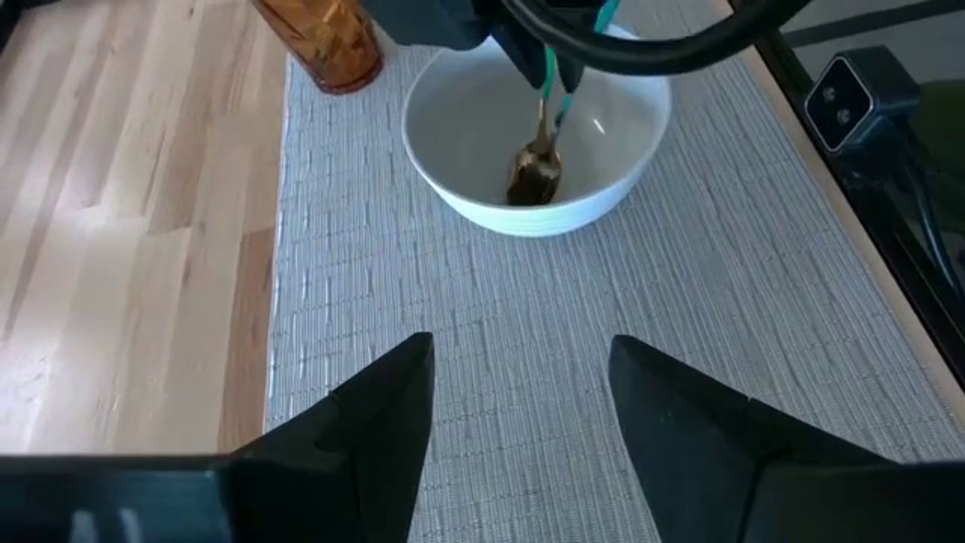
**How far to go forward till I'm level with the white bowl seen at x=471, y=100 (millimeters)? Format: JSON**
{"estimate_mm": 248}

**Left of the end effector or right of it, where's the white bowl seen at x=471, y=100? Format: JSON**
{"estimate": "left"}

